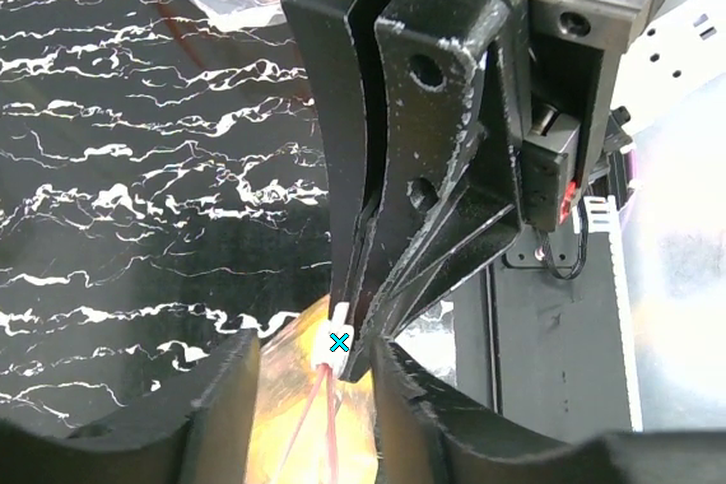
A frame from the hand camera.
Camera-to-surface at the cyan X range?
157 millimetres or so.

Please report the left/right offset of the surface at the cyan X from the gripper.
Something like 8 millimetres to the right.

